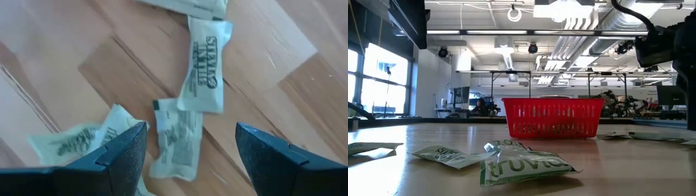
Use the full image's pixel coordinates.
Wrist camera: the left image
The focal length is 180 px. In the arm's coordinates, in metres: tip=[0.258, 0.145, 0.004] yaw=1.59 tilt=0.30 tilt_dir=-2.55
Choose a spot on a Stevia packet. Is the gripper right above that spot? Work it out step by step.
Stevia packet: at (177, 138)
Where the gripper would land: (195, 123)
Gap right in the image: about -0.012 m
Gap up in the image: about -0.012 m
Image right, in the arm's axes = (cos(yaw), sin(yaw)) = (cos(1.59), sin(1.59)) = (-0.019, 1.000)
Image up, in the arm's axes = (-sin(yaw), cos(yaw)) = (-1.000, -0.019)
Move = gap right * image right + gap up * image up = -0.012 * (-0.019, 1.000) + (-0.012) * (-1.000, -0.019) = (0.012, -0.012) m
Target = tip + move = (0.258, 0.145) + (0.012, -0.012) = (0.270, 0.133) m
Length of the move = sqrt(0.012^2 + (-0.012)^2) = 0.017 m
Lined up (within 0.02 m)? 0.017 < 0.02, so yes
